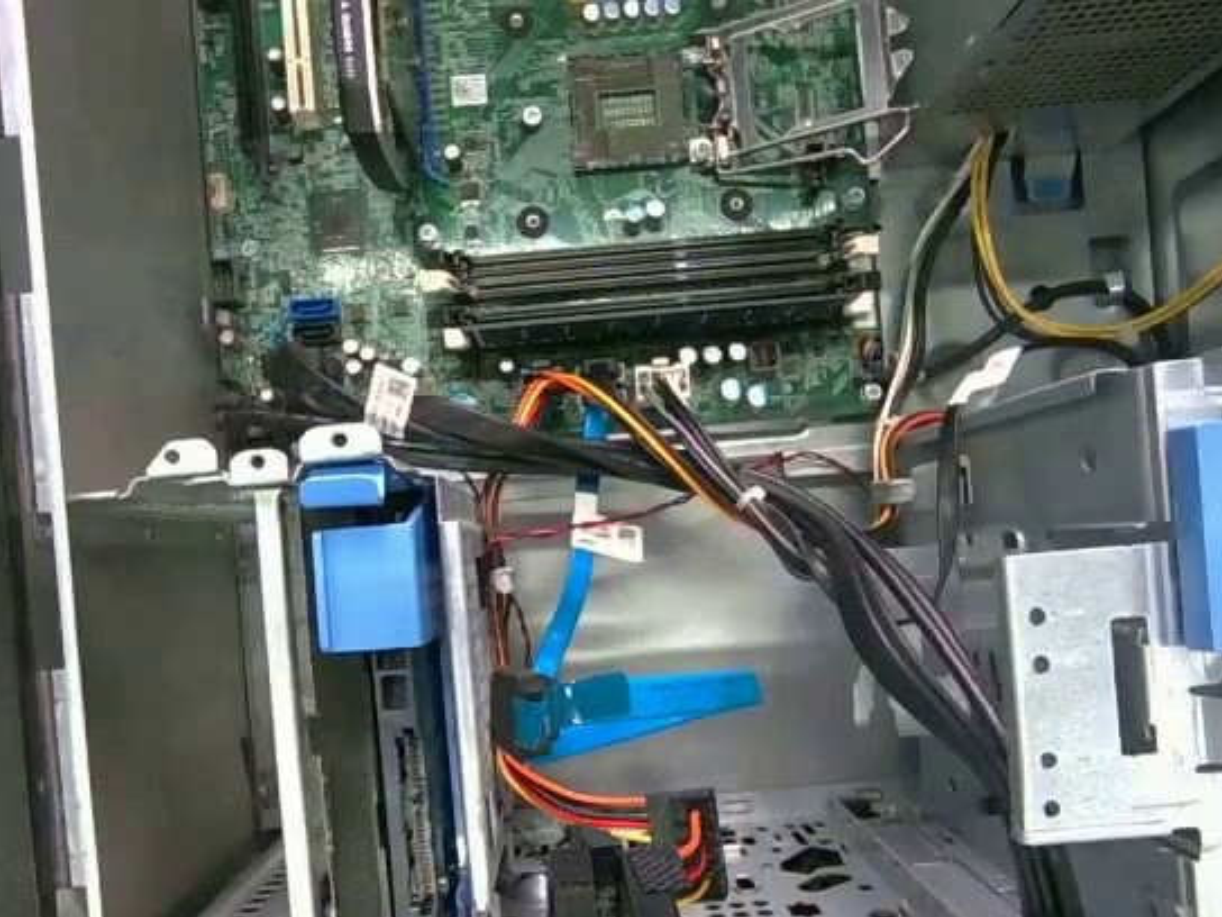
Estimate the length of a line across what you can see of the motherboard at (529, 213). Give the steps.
True size ~ 24.6 cm
Edges: (210, 213), (877, 213)
Size in pixels = 877 - 210 = 667 px
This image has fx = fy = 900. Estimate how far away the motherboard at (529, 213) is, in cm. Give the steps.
Distance from the camera = focal length * true size / size in pixels = 900 * 24.6 / 667 = 33.2 cm
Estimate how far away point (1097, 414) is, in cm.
20.2
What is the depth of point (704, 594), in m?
0.345
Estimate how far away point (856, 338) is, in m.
0.326
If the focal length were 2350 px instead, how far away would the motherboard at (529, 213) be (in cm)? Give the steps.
Distance from the camera = focal length * true size / size in pixels = 2350 * 24.6 / 667 = 86.7 cm
